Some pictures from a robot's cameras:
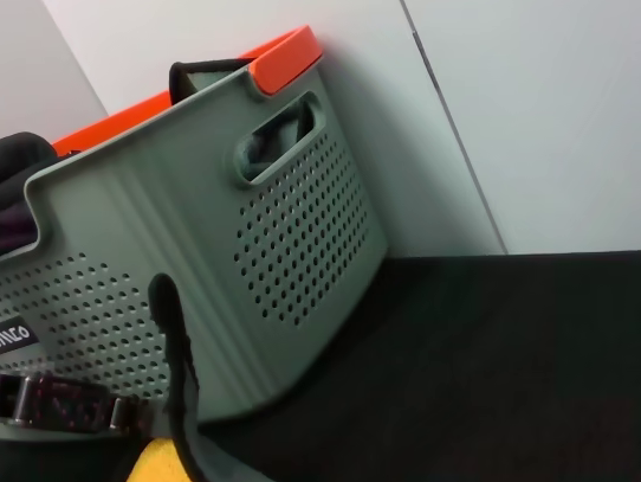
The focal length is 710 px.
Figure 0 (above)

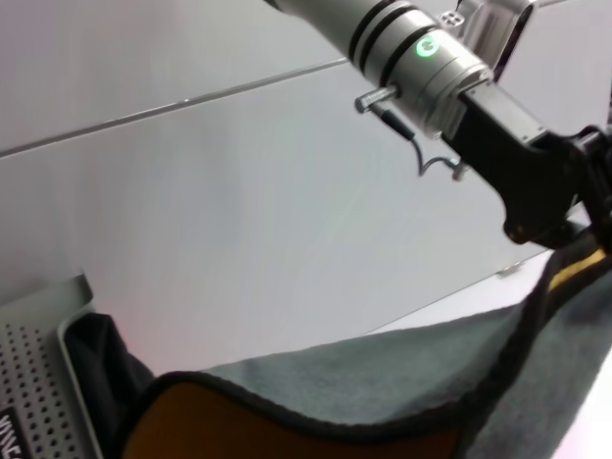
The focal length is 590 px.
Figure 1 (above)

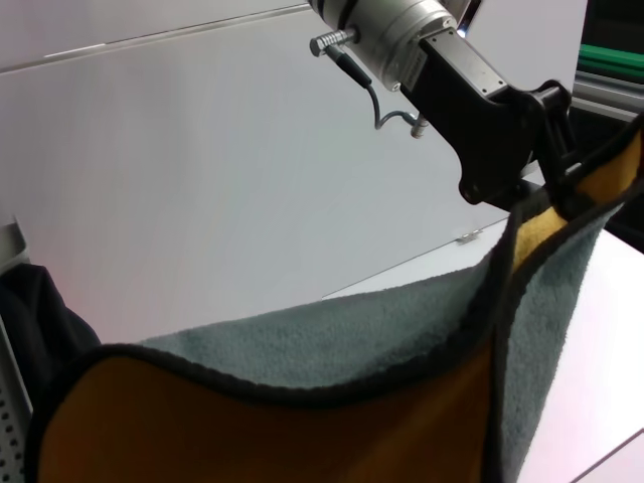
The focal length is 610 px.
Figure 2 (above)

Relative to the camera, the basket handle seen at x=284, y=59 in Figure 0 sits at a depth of 0.457 m.
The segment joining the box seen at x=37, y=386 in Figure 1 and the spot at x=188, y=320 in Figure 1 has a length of 0.277 m.
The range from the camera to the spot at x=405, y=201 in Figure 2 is 0.869 m.
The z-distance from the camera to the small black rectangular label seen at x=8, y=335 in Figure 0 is 0.488 m.
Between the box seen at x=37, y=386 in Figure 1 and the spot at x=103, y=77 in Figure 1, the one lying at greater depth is the spot at x=103, y=77 in Figure 1.
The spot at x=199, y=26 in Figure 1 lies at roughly 0.586 m from the camera.
